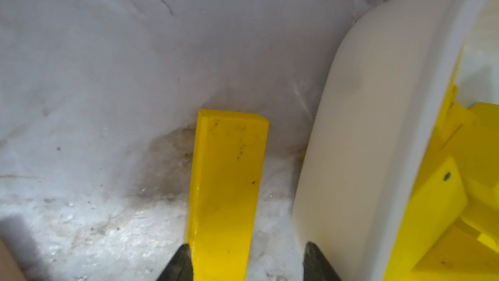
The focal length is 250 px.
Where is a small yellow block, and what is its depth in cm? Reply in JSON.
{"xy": [230, 134], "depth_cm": 10.1}
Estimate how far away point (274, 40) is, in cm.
11.5
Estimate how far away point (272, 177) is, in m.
0.127
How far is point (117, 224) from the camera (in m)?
0.109
